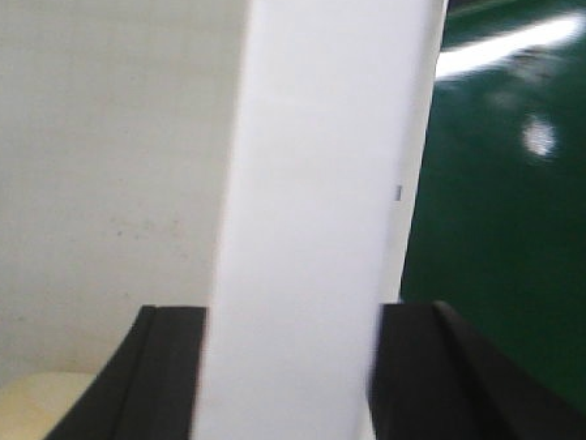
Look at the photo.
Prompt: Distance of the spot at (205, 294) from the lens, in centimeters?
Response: 33.6 centimeters

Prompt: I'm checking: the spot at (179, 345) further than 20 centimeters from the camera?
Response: No

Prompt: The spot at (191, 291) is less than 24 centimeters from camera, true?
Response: No

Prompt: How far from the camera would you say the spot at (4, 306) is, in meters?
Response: 0.340 meters

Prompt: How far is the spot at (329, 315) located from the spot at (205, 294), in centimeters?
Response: 26.6 centimeters

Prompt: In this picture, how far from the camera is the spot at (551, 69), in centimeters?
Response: 46.2 centimeters

